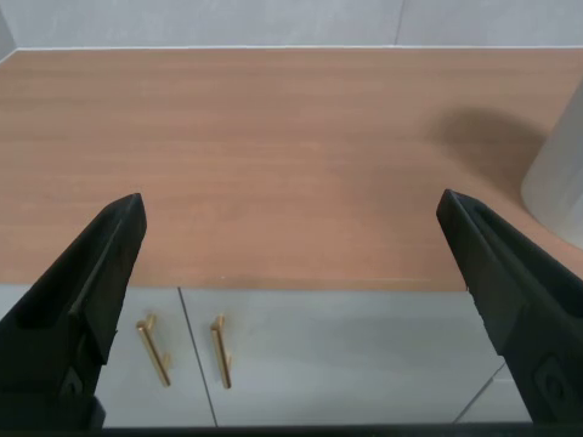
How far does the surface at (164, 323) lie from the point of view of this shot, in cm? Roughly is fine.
Somewhere near 42 cm.
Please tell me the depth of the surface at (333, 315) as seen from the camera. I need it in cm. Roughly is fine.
41 cm or so.
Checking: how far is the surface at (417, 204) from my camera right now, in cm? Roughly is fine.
Its depth is about 46 cm.
